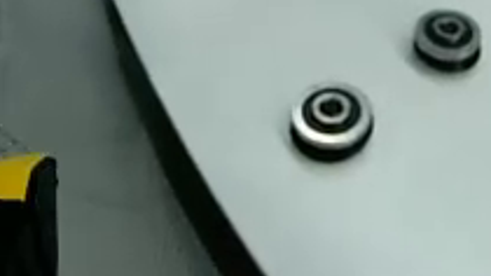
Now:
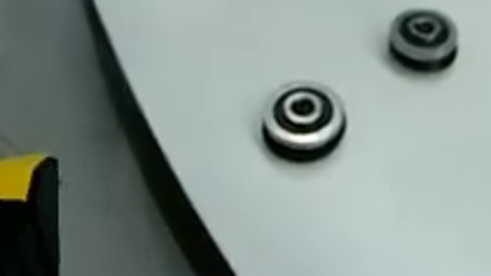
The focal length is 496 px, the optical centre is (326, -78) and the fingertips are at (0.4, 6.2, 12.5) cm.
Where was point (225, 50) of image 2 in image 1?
[249, 50]
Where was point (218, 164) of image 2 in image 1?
[245, 164]
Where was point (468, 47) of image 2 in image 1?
[489, 48]
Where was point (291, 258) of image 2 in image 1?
[320, 257]
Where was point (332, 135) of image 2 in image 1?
[359, 135]
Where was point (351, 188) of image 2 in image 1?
[377, 188]
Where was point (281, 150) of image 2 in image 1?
[309, 151]
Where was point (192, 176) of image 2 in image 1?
[219, 176]
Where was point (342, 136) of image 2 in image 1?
[369, 137]
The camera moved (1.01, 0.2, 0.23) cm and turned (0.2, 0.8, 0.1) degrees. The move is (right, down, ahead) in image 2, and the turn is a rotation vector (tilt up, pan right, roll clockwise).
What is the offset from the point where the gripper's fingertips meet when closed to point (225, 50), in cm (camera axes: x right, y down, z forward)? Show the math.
Same point in image 1: (249, 50)
Lens distortion: too large to triangulate
Estimated depth: about 30.1 cm
Right of the camera: about -6.3 cm
Down from the camera: about 8.1 cm
Offset = (right, down, depth) - fingertips = (-6.3, 8.1, 30.1) - (0.4, 6.2, 12.5) = (-6.7, 1.9, 17.6) cm
Between the fingers? no
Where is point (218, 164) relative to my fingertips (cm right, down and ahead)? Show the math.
Same point in image 1: (245, 164)
Lens distortion: too large to triangulate
Estimated depth: about 22.9 cm
Right of the camera: about -5.5 cm
Down from the camera: about 12.5 cm
Offset = (right, down, depth) - fingertips = (-5.5, 12.5, 22.9) - (0.4, 6.2, 12.5) = (-5.9, 6.3, 10.4) cm
Between the fingers? no
